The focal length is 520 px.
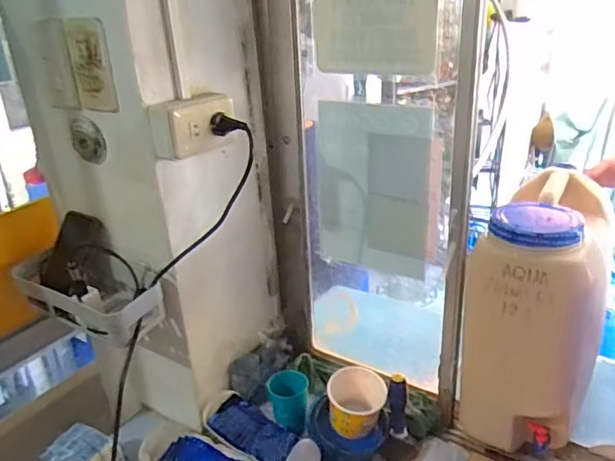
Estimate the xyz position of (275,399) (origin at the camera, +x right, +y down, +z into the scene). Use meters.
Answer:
(-0.056, 0.295, 0.913)

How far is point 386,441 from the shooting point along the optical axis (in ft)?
2.850

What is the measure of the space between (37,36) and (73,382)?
66.8 centimetres

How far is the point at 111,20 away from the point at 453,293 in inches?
24.61

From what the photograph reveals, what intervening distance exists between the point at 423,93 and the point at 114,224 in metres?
0.522

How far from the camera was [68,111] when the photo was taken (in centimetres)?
79.2

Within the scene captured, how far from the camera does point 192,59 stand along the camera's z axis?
0.760m

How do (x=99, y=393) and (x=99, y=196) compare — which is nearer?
(x=99, y=196)

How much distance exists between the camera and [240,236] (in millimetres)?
933

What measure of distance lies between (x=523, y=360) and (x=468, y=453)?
0.208 meters

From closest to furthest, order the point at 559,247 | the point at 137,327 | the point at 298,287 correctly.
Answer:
the point at 559,247
the point at 137,327
the point at 298,287

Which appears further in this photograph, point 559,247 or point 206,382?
point 206,382

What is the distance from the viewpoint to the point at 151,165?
2.481 feet

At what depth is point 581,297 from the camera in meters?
0.693

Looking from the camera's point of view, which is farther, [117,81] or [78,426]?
[78,426]

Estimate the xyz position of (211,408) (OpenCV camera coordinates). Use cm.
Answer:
(-17.1, 31.7, 93.7)

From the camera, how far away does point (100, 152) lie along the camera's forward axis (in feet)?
2.600

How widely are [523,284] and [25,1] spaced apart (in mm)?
787

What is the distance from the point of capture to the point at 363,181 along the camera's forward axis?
869mm

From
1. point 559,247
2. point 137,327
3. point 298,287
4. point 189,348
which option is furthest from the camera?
point 298,287

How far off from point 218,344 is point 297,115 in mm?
427

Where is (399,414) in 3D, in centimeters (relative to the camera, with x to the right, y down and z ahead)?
(15.5, 30.7, 87.4)

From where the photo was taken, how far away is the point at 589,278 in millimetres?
691
